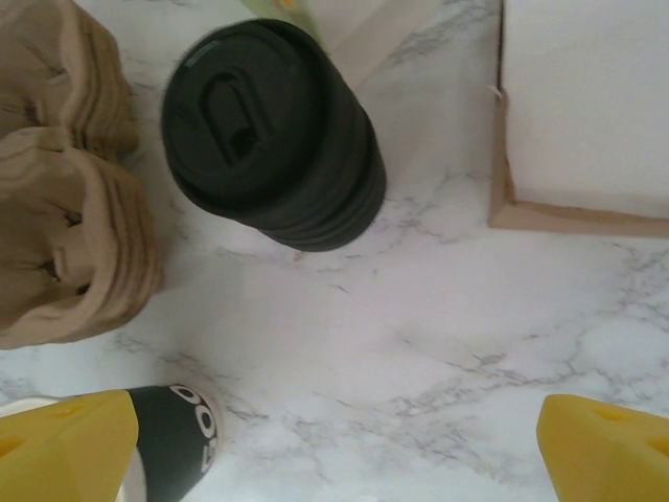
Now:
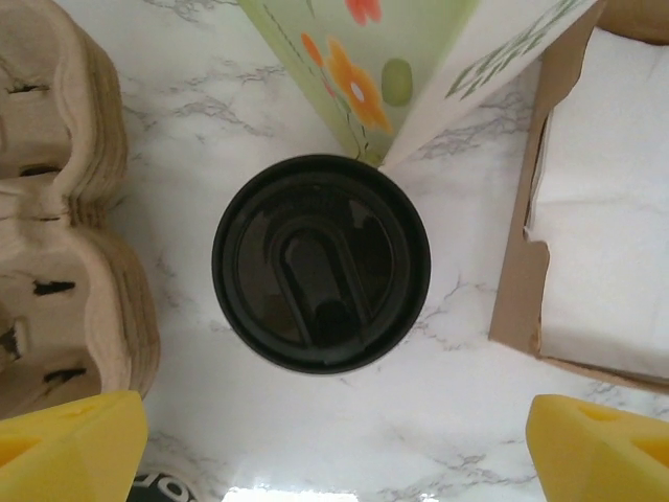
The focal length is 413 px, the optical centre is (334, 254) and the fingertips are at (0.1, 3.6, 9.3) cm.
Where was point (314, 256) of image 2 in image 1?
[227, 99]
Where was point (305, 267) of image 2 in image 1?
[220, 108]
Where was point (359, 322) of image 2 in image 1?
[258, 135]
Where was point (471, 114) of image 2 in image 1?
[437, 12]
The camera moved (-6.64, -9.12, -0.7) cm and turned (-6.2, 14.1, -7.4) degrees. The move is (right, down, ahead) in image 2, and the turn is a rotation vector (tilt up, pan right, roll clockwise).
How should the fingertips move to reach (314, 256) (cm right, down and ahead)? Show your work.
In image 1: (227, 99)
Lens distortion: small
Corrected for the turn = (227, 99) rotated by (6.2, -14.1, 7.4) degrees = (128, 5)
Shift in y = 5 − 256 = -251 px
Pixels from centre = 5 − 254 = -249 px
Depth = (focal length × move down − pixels from centre × move ahead) / shift = (413 × (-9.12) − (-249) × (-0.7)) / (-251) = (-3766.56 − 174.3) / (-251) = -3940.86 / (-251) = 15.7 cm
Right of the camera = (x − centre x) × depth / focal length = (314 − 334) × 15.7 / 413 = -0.8 cm
Down from the camera = (y − centre y) × depth / focal length = (256 − 254) × 15.7 / 413 = 0.1 cm
From the fingertips = (right, down, depth) − fingertips = (-0.8, 0.1, 15.7) − (0.1, 3.6, 9.3) = (-0.9, -3.5, 6.4) cm
Would the fingertips close on that exact spot? no
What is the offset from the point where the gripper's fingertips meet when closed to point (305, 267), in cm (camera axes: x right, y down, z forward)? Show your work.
In image 1: (220, 108)
Lens distortion: small
Corrected for the turn = (220, 108) rotated by (6.2, -14.1, 7.4) degrees = (118, 14)
Shift in y = 14 − 267 = -253 px
Pixels from centre = 14 − 254 = -240 px
Depth = (focal length × move down − pixels from centre × move ahead) / shift = (413 × (-9.12) − (-240) × (-0.7)) / (-253) = (-3766.56 − 168) / (-253) = -3934.56 / (-253) = 15.6 cm
Right of the camera = (x − centre x) × depth / focal length = (305 − 334) × 15.6 / 413 = -1.1 cm
Down from the camera = (y − centre y) × depth / focal length = (267 − 254) × 15.6 / 413 = 0.5 cm
From the fingertips = (right, down, depth) − fingertips = (-1.1, 0.5, 15.6) − (0.1, 3.6, 9.3) = (-1.2, -3.1, 6.3) cm
Would the fingertips close on that exact spot? no
